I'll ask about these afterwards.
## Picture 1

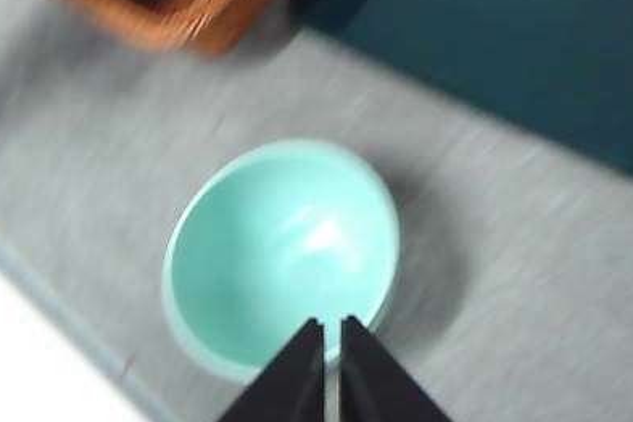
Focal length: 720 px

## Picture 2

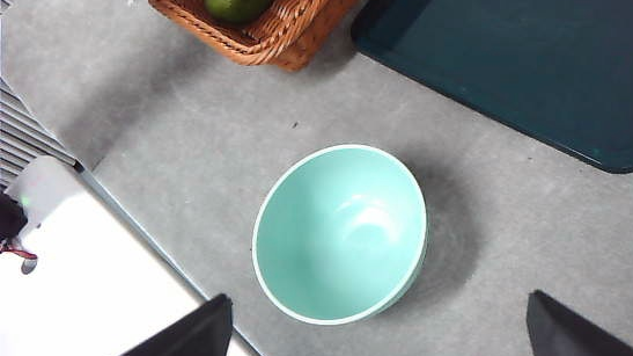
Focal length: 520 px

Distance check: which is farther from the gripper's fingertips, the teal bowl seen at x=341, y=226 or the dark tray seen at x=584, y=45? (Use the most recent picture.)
dark tray
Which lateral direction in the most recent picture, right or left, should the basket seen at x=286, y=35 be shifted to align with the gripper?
right
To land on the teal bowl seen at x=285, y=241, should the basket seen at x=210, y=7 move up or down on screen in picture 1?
down
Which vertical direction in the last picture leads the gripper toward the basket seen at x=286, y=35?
up
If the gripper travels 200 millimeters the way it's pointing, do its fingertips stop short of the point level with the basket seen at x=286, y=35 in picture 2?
yes
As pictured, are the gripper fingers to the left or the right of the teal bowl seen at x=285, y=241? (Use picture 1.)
right
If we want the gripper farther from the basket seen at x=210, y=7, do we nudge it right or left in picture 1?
right
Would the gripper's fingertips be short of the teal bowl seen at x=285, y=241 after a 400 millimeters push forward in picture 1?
no
